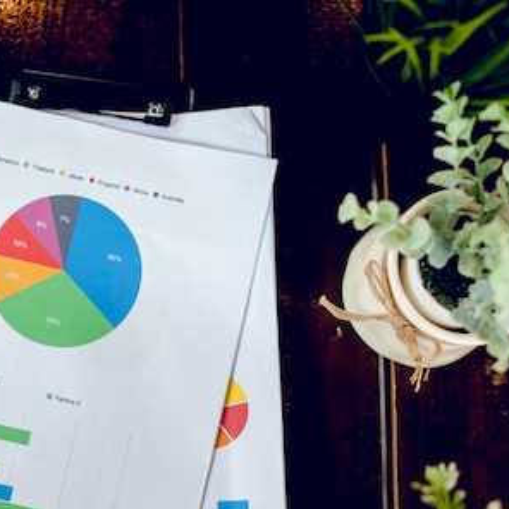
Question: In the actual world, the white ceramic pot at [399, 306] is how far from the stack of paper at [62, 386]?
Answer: That's roughly 18.8 cm.

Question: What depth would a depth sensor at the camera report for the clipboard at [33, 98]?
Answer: Depth: 61.8 cm.

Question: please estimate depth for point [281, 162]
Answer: Roughly 63.5 cm from the viewpoint.

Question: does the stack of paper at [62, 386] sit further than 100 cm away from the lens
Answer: nope

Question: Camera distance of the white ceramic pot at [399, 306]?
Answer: I'd say 56.3 cm.

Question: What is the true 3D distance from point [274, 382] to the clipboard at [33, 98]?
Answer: Best guess: 21.2 cm.

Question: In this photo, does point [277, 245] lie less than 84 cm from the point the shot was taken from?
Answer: yep

